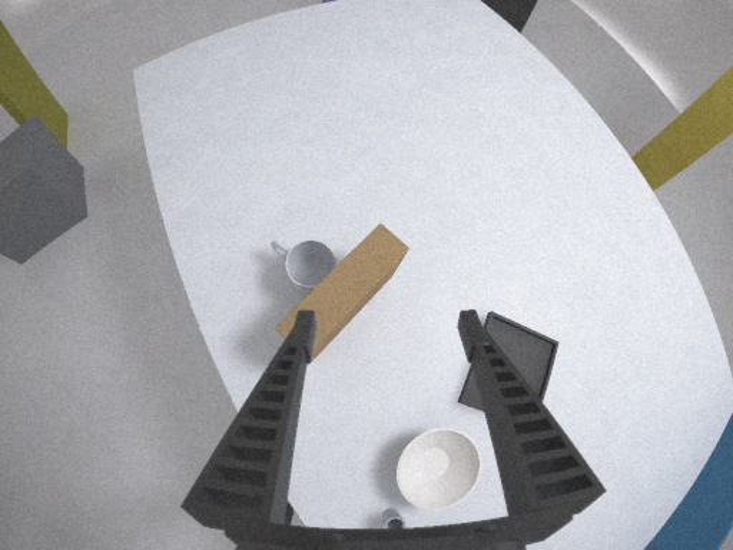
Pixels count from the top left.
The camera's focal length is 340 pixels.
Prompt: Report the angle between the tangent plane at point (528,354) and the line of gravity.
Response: 90°

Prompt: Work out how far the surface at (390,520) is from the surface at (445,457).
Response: 5 inches

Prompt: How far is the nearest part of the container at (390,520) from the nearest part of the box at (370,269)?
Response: 10 inches

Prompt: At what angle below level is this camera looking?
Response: 72°

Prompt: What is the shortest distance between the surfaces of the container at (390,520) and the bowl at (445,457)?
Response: 1 inch

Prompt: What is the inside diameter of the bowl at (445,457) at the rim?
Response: 5 inches

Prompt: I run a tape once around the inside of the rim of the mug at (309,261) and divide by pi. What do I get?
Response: 3 inches

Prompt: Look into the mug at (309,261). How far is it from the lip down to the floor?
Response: 3 inches

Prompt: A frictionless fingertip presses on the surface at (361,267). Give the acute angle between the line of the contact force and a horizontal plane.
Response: 90°

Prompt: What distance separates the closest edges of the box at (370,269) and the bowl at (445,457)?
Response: 7 inches

